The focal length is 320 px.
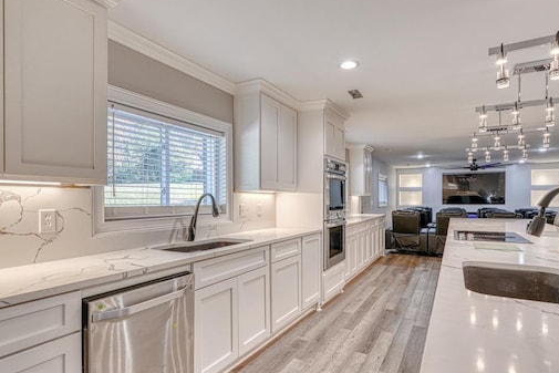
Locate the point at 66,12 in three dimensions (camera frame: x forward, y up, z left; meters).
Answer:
(1.59, 0.83, 1.02)

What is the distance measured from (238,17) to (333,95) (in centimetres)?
171

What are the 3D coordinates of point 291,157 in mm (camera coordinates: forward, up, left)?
(3587, 315, -139)

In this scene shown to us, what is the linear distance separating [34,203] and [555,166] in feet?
41.0

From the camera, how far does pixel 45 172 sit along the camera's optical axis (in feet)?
4.86

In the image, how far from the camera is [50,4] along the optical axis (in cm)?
153

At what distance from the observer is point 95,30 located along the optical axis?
1.71m

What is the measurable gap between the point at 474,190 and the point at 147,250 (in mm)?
11353

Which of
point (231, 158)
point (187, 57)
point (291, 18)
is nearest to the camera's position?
point (291, 18)

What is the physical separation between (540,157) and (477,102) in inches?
287

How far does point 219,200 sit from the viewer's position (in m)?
3.01

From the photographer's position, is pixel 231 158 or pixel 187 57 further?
pixel 231 158

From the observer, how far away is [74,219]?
1.86m

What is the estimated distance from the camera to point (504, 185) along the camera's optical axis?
33.8 ft

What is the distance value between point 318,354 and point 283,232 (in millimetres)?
1134

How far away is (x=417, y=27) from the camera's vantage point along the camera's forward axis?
209 centimetres

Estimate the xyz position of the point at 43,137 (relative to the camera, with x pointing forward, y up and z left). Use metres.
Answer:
(1.49, 0.22, 1.08)

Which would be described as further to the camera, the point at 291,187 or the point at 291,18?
the point at 291,187

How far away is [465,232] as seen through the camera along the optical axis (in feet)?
9.45

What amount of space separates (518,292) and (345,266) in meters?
2.82

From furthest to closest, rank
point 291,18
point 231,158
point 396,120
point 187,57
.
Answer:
point 396,120 > point 231,158 > point 187,57 > point 291,18

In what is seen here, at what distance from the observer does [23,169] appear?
141 centimetres
